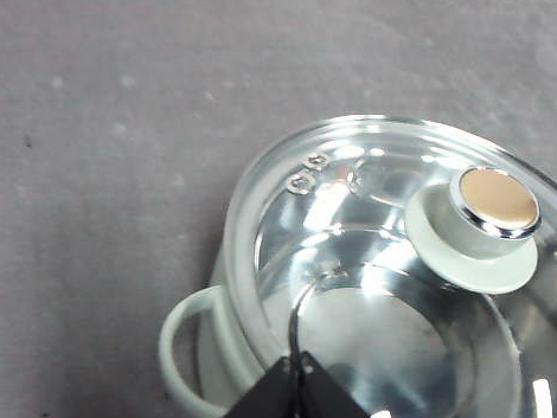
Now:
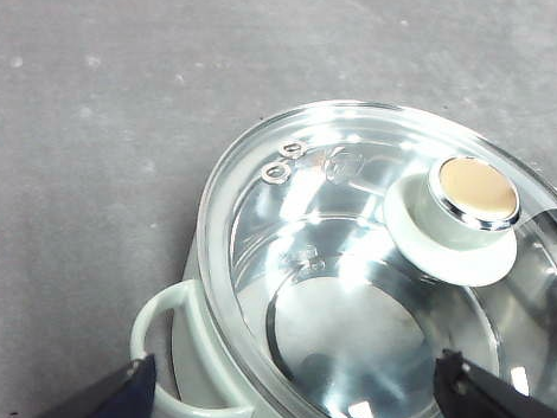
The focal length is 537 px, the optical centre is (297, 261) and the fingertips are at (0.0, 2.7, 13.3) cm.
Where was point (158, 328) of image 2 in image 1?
[185, 336]
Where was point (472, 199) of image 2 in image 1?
[491, 208]
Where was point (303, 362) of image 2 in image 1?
[325, 371]
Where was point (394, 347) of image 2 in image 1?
[414, 356]
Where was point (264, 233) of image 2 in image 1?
[289, 244]
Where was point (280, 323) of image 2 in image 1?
[302, 332]
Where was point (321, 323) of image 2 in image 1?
[343, 333]
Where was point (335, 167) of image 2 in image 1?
[359, 179]
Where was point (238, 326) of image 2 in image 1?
[262, 329]
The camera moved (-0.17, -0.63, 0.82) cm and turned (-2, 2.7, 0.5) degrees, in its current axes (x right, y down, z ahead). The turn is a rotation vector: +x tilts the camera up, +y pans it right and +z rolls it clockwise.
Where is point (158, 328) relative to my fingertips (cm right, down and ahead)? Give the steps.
Same point in image 1: (185, 336)
Lens distortion: small
Corrected for the turn = (185, 336) rotated by (2, -2.7, -0.5) degrees = (159, 319)
Shift in y = 319 - 328 = -9 px, too small to triangulate
Depth ≈ 38.0 cm
Right of the camera = (x - centre x) · depth / focal length = (158 - 297) · 38.0 / 537 = -9.8 cm
Down from the camera = (y - centre y) · depth / focal length = (328 - 261) · 38.0 / 537 = 4.7 cm
From the fingertips = (right, down, depth) - fingertips = (-9.8, 4.7, 38.0) - (0.0, 2.7, 13.3) = (-9.8, 2.0, 24.7) cm
Between the fingers? no
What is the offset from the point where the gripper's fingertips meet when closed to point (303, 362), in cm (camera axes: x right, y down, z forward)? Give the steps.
Same point in image 1: (325, 371)
Lens distortion: small
Corrected for the turn = (325, 371) rotated by (2, -2.7, -0.5) degrees = (300, 351)
Shift in y = 351 - 362 = -11 px
Pixels from centre = 351 - 261 = 90 px
Depth = (focal length · move down - pixels from centre · move ahead) / shift = (537 · (-0.63) - 90 · 0.82) / (-11) = (-338.31 - 73.8) / (-11) = -412.11 / (-11) = 37.5 cm
Right of the camera = (x - centre x) · depth / focal length = (303 - 297) · 37.5 / 537 = 0.4 cm
Down from the camera = (y - centre y) · depth / focal length = (362 - 261) · 37.5 / 537 = 7.1 cm
From the fingertips = (right, down, depth) - fingertips = (0.4, 7.1, 37.5) - (0.0, 2.7, 13.3) = (0.4, 4.4, 24.2) cm
Between the fingers? no
